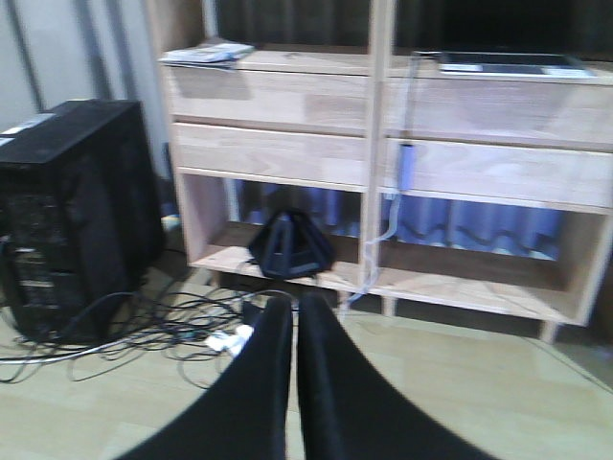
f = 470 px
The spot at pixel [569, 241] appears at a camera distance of 5 feet.
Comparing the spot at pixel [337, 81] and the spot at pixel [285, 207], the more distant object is the spot at pixel [285, 207].
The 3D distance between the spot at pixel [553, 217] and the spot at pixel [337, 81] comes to 3 feet.
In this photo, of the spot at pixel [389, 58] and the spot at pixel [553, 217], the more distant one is the spot at pixel [553, 217].
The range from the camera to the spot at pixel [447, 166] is 4 feet.
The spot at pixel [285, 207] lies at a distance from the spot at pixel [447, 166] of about 2 feet.
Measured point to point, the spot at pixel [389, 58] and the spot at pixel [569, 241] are 3 feet apart.
